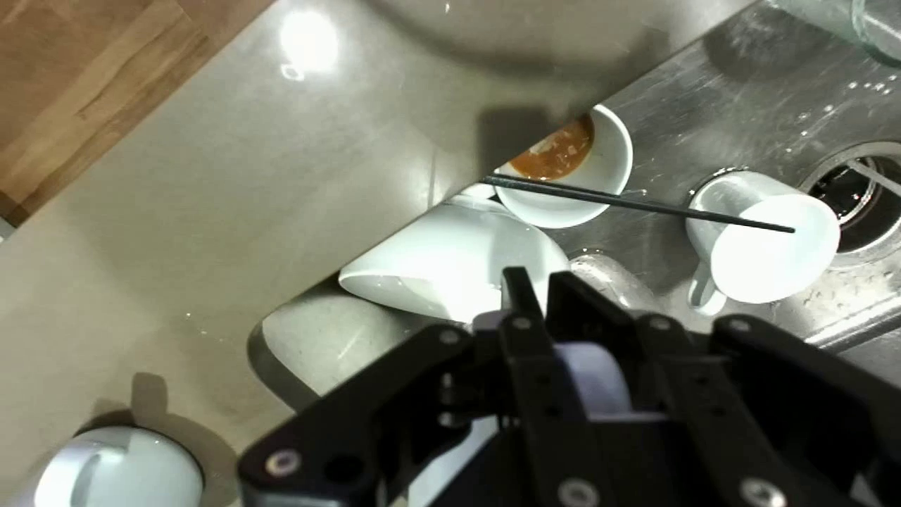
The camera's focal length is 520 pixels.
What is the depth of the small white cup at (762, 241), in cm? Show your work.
Physical size ≈ 9.6 cm
Endpoints: (761, 174), (764, 302)
Size in pixels = √((764 − 761)² + (302 − 174)²) = 128 px
Depth = focal length × physical size ÷ size in pixels = 520 × 9.6 ÷ 128 = 39.0 cm
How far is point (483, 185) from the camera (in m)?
0.34
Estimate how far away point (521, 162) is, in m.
0.39
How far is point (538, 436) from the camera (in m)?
0.08
